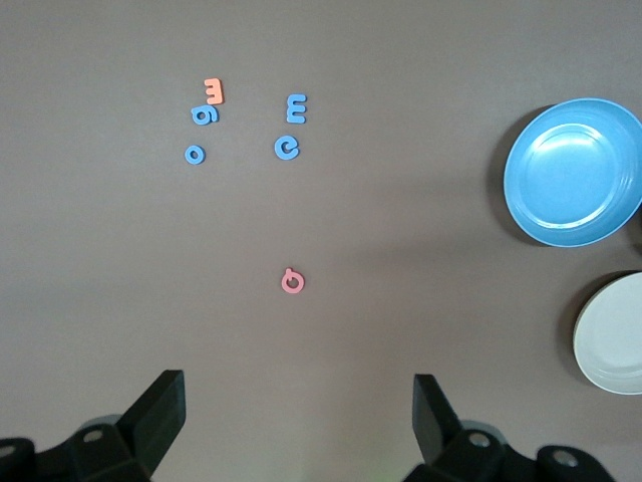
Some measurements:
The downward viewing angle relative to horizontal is 78°.
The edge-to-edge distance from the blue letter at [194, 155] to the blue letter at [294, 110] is 122 mm.
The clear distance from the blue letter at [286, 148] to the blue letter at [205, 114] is 83 mm.
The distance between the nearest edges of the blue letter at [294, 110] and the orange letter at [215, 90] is 84 mm.
